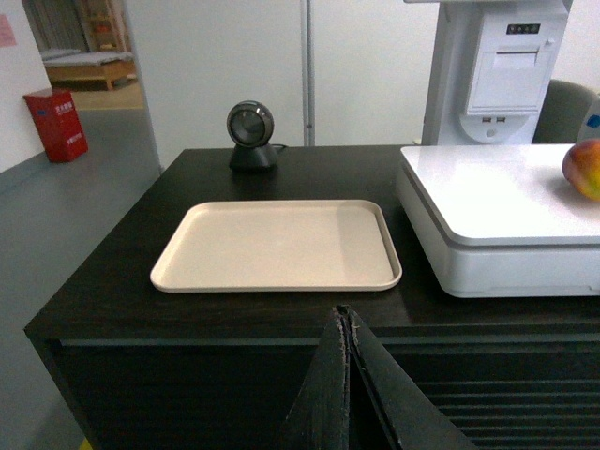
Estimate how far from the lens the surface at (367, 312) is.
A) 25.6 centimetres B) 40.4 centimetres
B
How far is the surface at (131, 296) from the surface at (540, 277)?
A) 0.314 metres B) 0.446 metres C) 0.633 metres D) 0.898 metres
B
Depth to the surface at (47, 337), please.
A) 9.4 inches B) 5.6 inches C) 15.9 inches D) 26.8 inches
C
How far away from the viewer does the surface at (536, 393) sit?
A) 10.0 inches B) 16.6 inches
B
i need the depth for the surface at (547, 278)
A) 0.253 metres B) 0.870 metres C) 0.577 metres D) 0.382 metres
D
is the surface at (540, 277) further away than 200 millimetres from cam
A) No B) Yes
B
